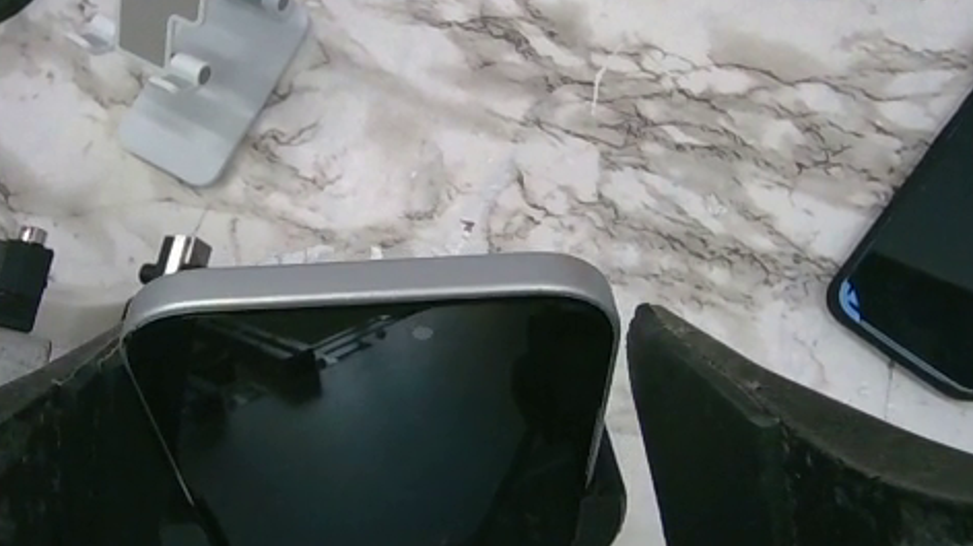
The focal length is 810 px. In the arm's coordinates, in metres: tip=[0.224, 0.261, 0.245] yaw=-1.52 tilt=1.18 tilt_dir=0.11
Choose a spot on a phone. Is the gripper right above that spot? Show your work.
Phone: pixel (963, 268)
Spot straight below the gripper: (405, 328)
Error right in the image ≈ 0.195 m
Error up in the image ≈ 0.054 m
Image right, in the arm's axes = (cos(yaw), sin(yaw)) = (cos(-1.52), sin(-1.52)) = (0.051, -0.999)
Image up, in the arm's axes = (-sin(yaw), cos(yaw)) = (0.999, 0.051)
Move = error right * image right + error up * image up = 0.195 * (0.051, -0.999) + 0.054 * (0.999, 0.051) = (0.064, -0.192) m
Target = tip + move = (0.224, 0.261) + (0.064, -0.192) = (0.288, 0.069) m
Length of the move = sqrt(0.064^2 + (-0.192)^2) = 0.202 m
Lined up (within 0.02 m)? 0.202 >= 0.02, so no
